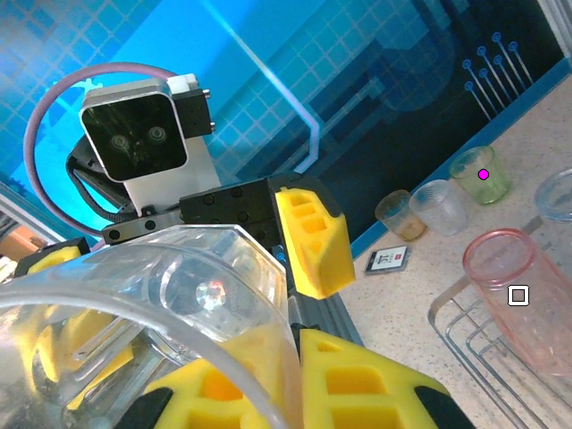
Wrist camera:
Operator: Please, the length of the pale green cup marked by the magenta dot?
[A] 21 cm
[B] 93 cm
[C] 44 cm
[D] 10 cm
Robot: [D] 10 cm
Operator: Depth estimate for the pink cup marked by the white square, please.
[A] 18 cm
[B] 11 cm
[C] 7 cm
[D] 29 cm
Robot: [D] 29 cm
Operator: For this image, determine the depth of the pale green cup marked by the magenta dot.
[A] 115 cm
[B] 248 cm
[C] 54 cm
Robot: [C] 54 cm
